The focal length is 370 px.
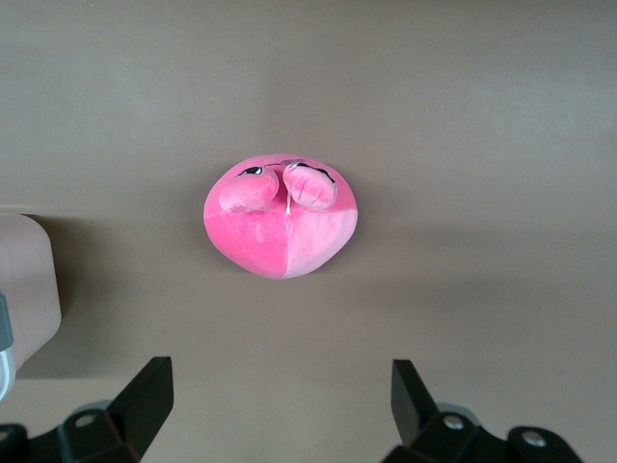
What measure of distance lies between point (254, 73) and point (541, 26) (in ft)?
1.255

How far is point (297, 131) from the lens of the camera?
20.09 inches

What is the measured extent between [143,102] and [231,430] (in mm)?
522

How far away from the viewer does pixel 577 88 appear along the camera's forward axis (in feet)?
1.651

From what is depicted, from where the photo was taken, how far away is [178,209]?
0.531 meters

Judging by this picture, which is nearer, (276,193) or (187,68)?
(276,193)

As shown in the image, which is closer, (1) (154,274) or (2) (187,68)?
(2) (187,68)

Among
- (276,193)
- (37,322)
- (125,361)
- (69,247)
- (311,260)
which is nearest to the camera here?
(276,193)

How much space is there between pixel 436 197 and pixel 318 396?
0.362 metres

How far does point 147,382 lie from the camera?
132 mm

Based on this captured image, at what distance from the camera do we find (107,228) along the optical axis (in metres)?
0.535

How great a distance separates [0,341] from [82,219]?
0.189m

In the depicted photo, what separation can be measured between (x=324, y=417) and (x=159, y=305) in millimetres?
319

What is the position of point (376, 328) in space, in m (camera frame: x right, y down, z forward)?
(0.101, 0.147, 0.574)

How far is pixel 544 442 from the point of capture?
0.317ft

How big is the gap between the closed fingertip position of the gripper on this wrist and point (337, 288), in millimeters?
399

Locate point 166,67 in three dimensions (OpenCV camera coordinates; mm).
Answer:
(-192, -220, 491)

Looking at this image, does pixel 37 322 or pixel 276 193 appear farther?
pixel 37 322

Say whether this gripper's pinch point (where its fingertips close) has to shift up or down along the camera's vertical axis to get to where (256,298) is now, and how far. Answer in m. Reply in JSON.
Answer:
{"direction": "down", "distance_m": 0.039}

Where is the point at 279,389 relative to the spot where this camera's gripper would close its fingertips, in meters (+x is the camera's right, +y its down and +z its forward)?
(-0.040, 0.190, 0.430)

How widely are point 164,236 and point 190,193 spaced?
0.076m

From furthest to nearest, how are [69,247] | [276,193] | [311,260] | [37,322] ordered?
[69,247], [37,322], [311,260], [276,193]

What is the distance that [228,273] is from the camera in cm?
55.2

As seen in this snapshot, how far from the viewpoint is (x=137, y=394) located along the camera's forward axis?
4.83 inches

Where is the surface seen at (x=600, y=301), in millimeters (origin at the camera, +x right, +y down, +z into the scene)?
(446, 106, 570)

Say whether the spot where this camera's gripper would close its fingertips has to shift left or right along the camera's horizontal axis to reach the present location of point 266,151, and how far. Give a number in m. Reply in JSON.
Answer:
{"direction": "left", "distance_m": 0.051}

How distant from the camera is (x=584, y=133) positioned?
1.693 ft
